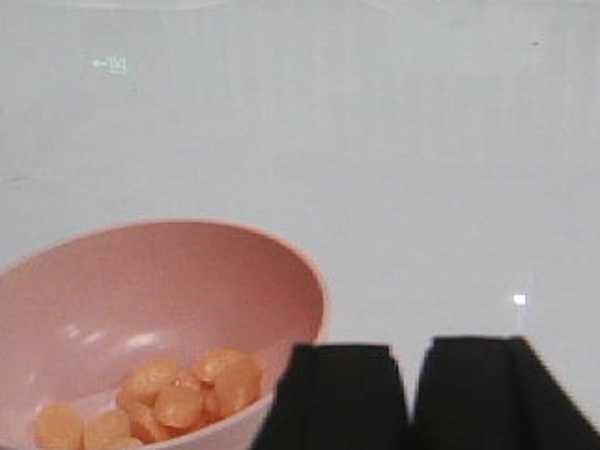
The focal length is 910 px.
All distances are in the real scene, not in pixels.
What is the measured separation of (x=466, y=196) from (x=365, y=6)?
1.175ft

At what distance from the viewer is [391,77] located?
26.17 inches

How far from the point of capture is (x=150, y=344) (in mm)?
398

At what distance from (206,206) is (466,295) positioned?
0.165m

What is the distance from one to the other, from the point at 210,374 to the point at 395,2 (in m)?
0.524

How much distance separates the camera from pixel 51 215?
0.524m

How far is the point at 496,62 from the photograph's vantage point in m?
0.679

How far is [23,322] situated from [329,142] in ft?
0.834

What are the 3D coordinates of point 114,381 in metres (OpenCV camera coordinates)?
(-0.074, 0.063, 0.389)

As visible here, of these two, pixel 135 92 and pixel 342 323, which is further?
pixel 135 92

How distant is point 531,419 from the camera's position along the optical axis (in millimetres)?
97

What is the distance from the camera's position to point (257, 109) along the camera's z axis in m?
0.629

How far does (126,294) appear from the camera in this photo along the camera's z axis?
398 millimetres

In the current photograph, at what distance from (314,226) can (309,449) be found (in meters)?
0.397

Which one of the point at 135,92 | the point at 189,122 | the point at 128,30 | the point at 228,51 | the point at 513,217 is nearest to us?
the point at 513,217

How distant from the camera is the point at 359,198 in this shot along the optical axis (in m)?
0.517

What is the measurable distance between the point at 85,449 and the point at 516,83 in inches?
16.31

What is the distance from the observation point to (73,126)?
62.5 cm

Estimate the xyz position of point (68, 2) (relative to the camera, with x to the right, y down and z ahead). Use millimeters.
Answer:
(-211, -205, 861)

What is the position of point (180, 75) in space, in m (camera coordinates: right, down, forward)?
(-0.089, -0.112, 0.690)

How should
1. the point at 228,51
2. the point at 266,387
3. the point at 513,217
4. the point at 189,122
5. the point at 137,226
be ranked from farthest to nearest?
the point at 228,51
the point at 189,122
the point at 513,217
the point at 137,226
the point at 266,387

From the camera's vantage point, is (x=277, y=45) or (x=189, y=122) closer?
(x=189, y=122)

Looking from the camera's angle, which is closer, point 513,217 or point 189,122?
point 513,217
